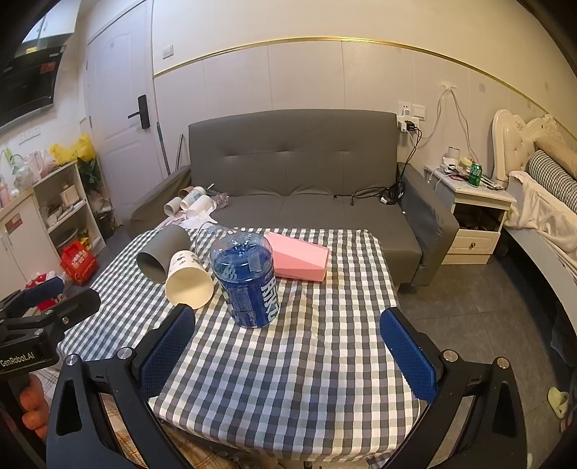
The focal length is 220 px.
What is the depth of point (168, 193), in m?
1.070
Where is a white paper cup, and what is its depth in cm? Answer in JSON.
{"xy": [189, 284], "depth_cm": 29.8}
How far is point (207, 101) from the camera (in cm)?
107.0
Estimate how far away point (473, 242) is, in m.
0.917
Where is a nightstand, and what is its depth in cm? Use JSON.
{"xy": [465, 197], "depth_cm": 78.7}
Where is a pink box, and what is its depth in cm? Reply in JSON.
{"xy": [299, 259], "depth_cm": 31.4}
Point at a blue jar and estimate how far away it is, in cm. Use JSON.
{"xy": [241, 258], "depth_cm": 22.7}
